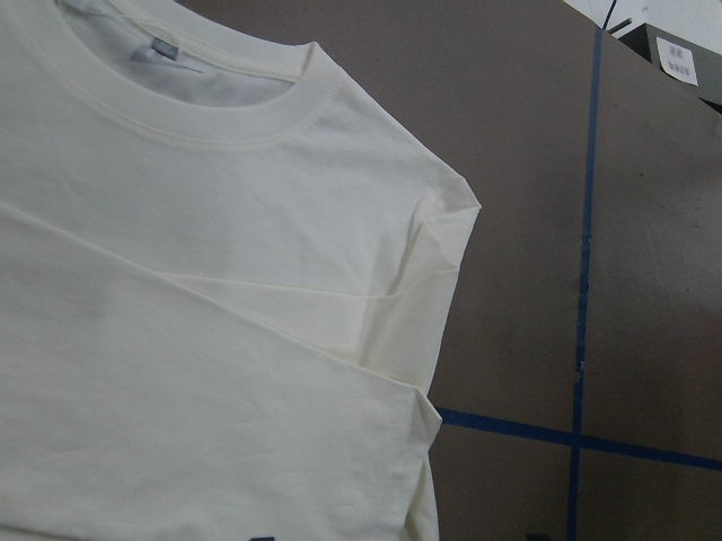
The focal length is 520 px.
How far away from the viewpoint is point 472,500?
0.358 metres

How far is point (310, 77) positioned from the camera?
34.9 cm

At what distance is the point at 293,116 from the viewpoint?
0.338 meters

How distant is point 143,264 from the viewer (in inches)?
10.87

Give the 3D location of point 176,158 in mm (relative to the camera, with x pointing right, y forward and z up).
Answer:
(-104, 296, 65)

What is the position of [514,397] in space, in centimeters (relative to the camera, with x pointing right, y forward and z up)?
(11.5, 39.2, -9.3)

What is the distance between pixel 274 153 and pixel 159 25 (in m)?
0.097

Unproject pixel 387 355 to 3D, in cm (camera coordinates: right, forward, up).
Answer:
(1.7, 34.2, -5.4)

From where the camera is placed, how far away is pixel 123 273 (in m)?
0.270

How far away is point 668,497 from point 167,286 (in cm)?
46.1

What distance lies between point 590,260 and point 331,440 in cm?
28.8

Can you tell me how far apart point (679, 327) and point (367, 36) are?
0.405m

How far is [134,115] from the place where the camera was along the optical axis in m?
0.289

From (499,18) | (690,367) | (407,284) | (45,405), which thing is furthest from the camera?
(690,367)

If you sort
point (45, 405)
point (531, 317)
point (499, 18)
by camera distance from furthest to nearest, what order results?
point (499, 18)
point (531, 317)
point (45, 405)

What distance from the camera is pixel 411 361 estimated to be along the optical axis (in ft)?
1.146

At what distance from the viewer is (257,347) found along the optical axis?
0.980ft

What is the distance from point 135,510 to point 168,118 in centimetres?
20.7

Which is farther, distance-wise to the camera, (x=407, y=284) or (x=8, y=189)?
(x=407, y=284)

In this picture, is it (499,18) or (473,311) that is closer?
(473,311)

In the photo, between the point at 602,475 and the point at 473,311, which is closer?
the point at 473,311

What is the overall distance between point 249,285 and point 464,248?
6.64 inches

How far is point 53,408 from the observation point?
0.805ft
